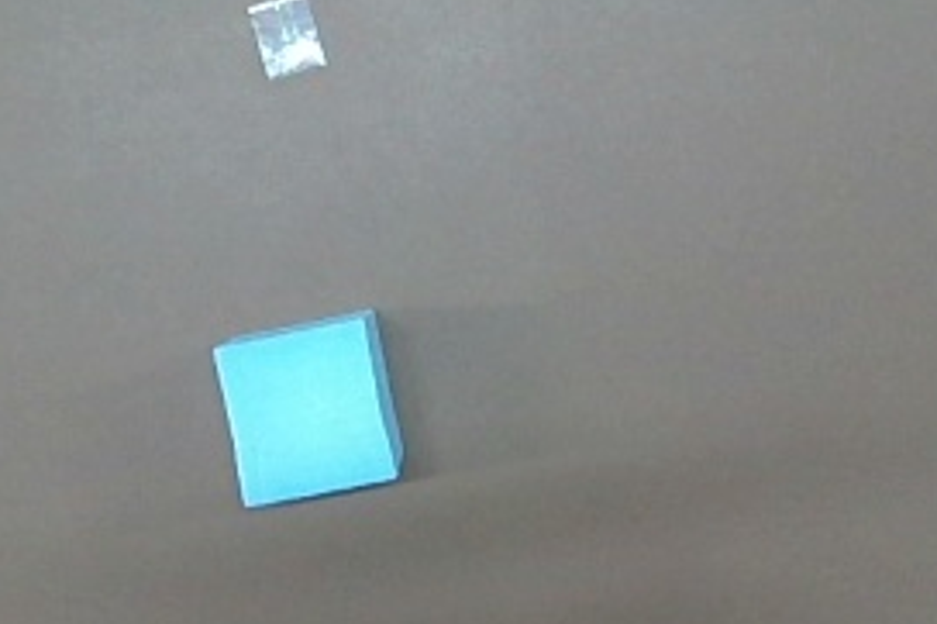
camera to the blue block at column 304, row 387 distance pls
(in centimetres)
It's about 51 centimetres away.
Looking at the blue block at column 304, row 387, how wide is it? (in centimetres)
6 centimetres or so.
